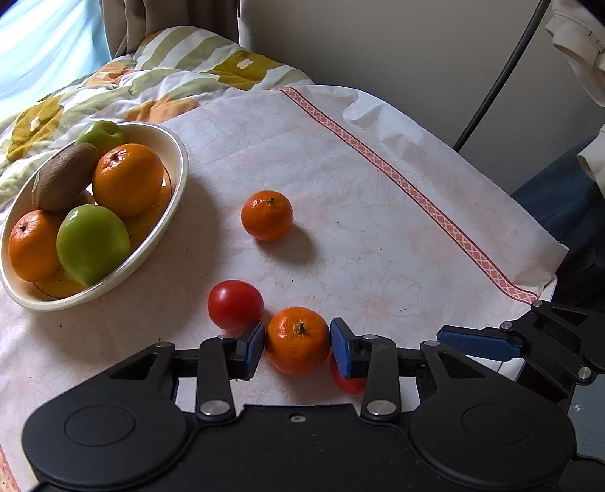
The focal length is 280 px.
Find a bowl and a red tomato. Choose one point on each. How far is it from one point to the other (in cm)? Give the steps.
Bowl: at (156, 137), depth ≈ 21.7 cm
Red tomato: at (236, 304), depth ≈ 15.7 cm
Gap across the image ≈ 16.8 cm
Depth gap = 21.7 - 15.7 = 6.0 cm
Distance = √(gap across the image² + depth gap²) = √(16.8² + 6.0²) = 17.8 cm
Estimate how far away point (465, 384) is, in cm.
6.4
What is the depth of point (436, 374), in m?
0.073
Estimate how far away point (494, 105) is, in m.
0.475
